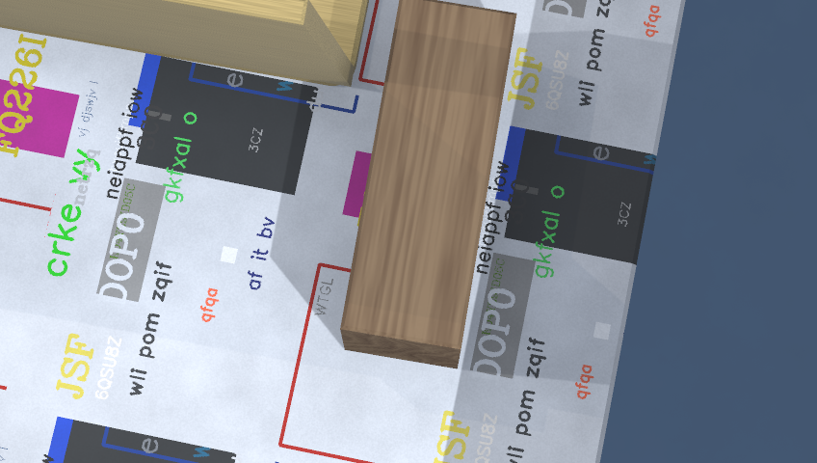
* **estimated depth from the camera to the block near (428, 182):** 739 mm
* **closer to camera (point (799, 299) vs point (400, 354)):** point (400, 354)
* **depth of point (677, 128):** 1523 mm
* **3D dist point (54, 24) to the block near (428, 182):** 158 mm
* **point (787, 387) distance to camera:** 1482 mm
